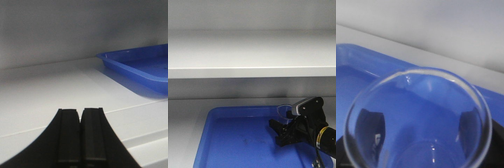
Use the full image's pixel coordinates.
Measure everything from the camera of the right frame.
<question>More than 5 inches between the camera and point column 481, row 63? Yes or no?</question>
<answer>Yes</answer>
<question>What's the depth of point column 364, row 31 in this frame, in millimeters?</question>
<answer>Around 403 millimeters.</answer>
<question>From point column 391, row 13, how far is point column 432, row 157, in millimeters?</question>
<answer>That's roughly 288 millimeters.</answer>
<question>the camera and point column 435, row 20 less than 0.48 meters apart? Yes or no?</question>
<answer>Yes</answer>
